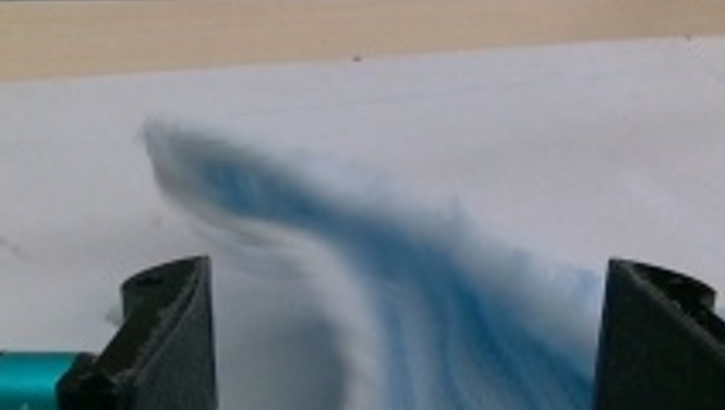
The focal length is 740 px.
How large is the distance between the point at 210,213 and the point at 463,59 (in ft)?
0.480

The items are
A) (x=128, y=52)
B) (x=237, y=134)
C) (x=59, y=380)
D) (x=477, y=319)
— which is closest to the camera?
(x=59, y=380)

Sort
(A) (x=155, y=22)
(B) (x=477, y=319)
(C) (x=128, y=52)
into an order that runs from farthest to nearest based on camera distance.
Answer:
(A) (x=155, y=22) → (C) (x=128, y=52) → (B) (x=477, y=319)

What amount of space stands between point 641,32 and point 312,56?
0.205 meters

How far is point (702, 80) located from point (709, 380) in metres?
0.316

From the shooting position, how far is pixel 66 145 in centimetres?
20.4

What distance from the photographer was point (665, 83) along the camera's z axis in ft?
1.123

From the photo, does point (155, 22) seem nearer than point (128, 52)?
No

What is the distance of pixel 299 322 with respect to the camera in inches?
7.08

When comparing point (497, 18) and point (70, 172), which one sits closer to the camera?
point (70, 172)

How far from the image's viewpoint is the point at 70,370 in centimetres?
7.5

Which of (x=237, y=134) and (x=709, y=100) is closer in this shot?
(x=237, y=134)

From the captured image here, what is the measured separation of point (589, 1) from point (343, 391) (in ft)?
1.118

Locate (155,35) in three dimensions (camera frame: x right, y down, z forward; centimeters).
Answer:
(-7.6, -6.1, 27.6)

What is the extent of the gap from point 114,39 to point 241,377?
15.3 cm

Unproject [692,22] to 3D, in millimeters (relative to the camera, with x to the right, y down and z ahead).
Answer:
(188, -103, 442)

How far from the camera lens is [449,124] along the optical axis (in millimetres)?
266

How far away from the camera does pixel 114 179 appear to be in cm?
19.9

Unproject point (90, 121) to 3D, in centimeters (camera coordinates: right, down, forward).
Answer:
(-7.9, -2.4, 21.4)

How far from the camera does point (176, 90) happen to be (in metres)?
0.237

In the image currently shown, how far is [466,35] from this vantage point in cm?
34.8

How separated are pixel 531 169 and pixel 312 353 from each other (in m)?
0.121

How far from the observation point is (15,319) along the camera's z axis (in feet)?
0.517
